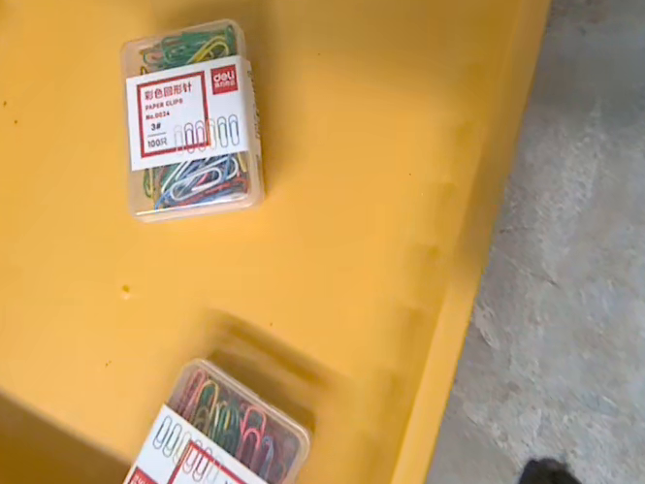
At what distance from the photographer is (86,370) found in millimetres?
270

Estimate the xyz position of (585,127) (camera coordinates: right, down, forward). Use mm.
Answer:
(95, -42, 256)

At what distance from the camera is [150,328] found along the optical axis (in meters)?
0.268

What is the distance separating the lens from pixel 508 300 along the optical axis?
10.07 inches

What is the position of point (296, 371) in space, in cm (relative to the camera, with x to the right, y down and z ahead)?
(-1.2, 4.4, 26.0)

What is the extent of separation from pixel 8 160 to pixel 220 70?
110 millimetres

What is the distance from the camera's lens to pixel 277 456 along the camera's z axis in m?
0.240

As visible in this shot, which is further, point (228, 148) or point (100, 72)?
point (100, 72)

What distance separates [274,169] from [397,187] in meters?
0.049

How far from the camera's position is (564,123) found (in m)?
0.257

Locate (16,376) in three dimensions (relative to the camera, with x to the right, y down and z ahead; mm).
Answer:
(-130, 53, 272)

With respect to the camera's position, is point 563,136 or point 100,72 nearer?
point 563,136

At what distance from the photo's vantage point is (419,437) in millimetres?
187

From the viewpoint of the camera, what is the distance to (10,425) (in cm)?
27.1

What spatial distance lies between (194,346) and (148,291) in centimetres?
2.8

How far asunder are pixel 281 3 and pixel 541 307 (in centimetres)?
14.9

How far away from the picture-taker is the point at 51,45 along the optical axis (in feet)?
0.923

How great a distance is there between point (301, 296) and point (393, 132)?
2.74 inches

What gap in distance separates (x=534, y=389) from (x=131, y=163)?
6.56 inches

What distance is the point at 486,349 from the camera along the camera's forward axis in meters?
0.256
